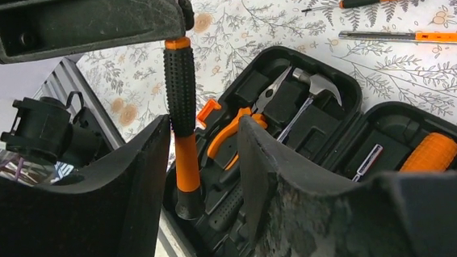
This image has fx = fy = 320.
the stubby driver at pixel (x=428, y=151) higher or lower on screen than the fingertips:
lower
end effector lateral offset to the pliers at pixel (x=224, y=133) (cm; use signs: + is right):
2.4
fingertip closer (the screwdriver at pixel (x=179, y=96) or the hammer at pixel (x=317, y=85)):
screwdriver
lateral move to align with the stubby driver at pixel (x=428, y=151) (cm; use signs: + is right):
19.2
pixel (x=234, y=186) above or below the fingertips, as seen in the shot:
below
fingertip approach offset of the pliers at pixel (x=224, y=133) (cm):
12.1
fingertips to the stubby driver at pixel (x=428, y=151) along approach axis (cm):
4.5
